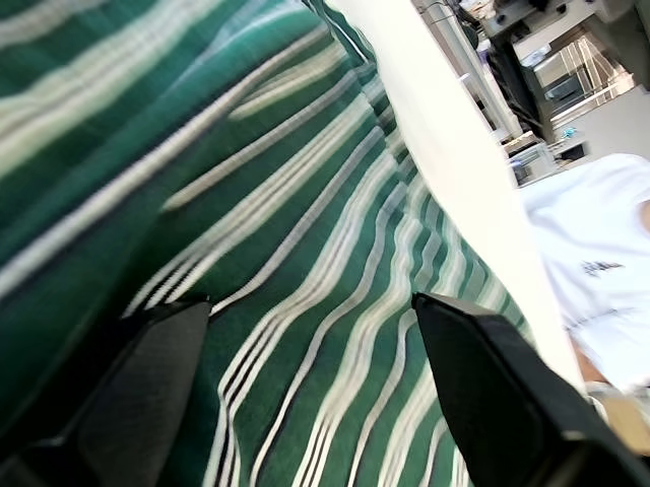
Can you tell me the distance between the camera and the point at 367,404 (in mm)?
123

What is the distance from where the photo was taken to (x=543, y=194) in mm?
861

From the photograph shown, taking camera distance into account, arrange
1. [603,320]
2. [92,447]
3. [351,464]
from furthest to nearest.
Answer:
1. [603,320]
2. [351,464]
3. [92,447]

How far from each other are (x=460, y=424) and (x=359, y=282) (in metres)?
0.07

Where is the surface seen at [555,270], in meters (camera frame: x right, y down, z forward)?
(0.604, 0.009, 0.797)

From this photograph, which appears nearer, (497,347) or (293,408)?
(497,347)

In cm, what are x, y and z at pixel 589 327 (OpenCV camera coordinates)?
(64.0, 14.4, 73.3)

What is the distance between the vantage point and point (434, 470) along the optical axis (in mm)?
135

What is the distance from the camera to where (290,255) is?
115 millimetres

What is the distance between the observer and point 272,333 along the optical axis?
0.345 ft

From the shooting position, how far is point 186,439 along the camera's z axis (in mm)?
78

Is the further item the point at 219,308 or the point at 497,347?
the point at 219,308

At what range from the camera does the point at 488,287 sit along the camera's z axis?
246 mm

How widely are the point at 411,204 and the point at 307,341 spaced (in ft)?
0.43

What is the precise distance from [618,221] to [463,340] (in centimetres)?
95.7

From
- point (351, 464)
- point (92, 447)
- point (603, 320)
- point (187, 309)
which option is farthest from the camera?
point (603, 320)

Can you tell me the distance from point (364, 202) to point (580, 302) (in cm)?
86.3

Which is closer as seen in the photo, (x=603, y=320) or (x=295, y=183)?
(x=295, y=183)

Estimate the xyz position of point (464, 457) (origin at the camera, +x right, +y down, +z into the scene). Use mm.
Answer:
(33, 44, 71)

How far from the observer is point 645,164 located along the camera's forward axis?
2.390 ft

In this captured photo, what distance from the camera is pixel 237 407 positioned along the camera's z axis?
0.301 feet

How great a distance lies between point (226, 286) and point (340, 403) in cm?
6.1

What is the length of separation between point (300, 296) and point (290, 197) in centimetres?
3.9
